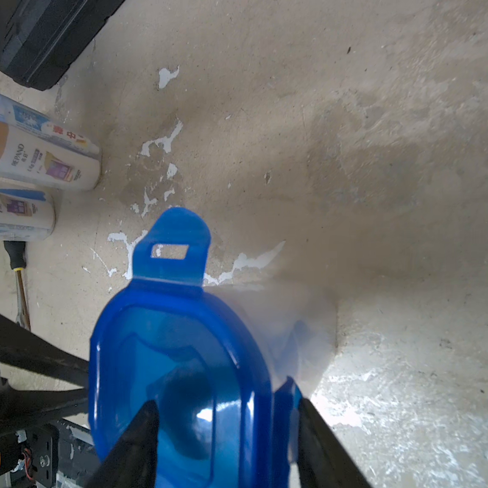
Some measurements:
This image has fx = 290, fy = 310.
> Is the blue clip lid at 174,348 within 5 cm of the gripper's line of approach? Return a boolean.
True
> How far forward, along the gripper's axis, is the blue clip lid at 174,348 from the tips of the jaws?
1.2 cm
